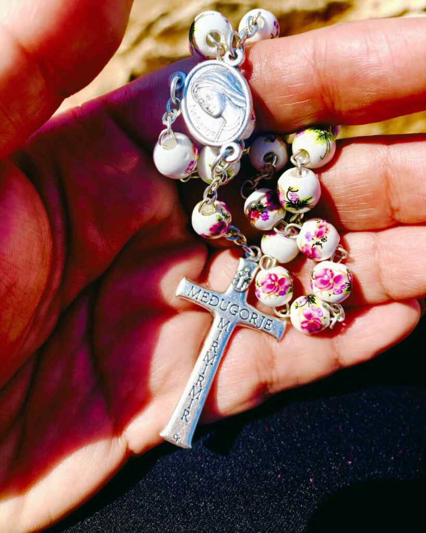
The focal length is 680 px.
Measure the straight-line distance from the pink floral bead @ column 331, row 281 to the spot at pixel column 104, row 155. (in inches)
1.9 inches

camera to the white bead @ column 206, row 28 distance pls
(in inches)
4.8 inches

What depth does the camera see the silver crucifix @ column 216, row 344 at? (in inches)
5.2 inches

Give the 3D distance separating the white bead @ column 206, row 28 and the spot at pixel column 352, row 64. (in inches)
1.1 inches

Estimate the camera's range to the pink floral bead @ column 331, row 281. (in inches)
5.0 inches

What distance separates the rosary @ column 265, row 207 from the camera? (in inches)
5.0 inches

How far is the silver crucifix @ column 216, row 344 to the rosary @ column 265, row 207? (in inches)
1.1 inches

